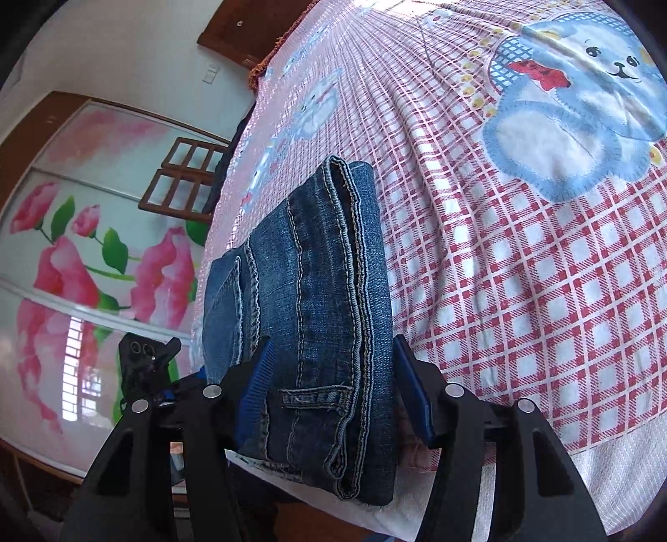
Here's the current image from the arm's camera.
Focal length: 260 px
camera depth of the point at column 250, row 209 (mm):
388
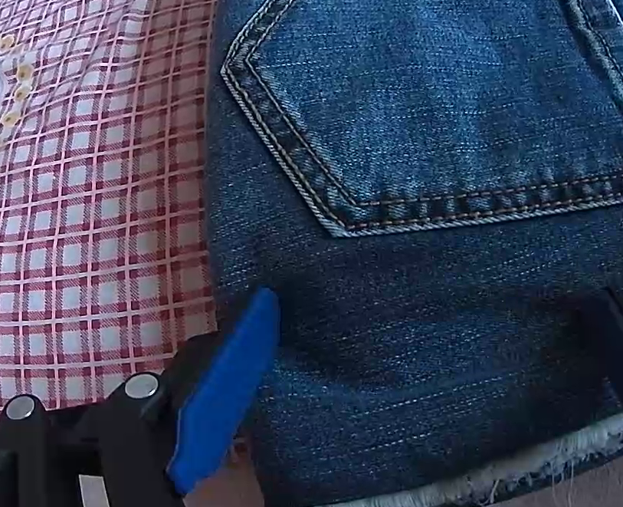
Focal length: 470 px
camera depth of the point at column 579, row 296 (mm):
100
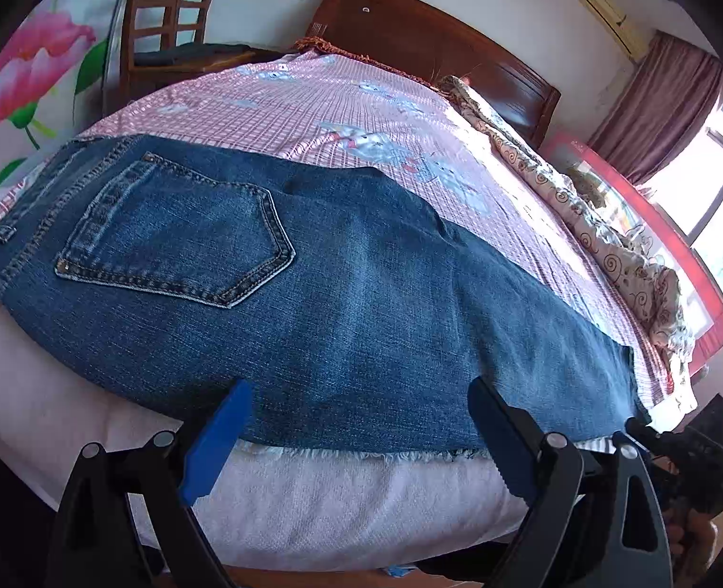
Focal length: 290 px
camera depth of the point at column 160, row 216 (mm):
139
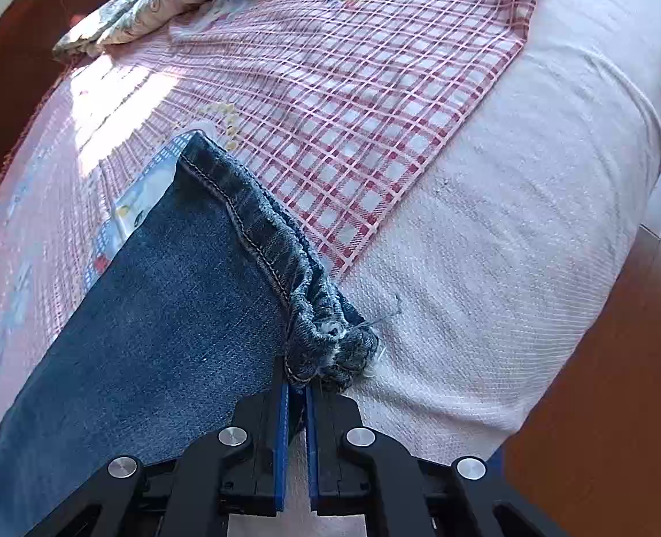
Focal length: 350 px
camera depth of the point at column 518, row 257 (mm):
111
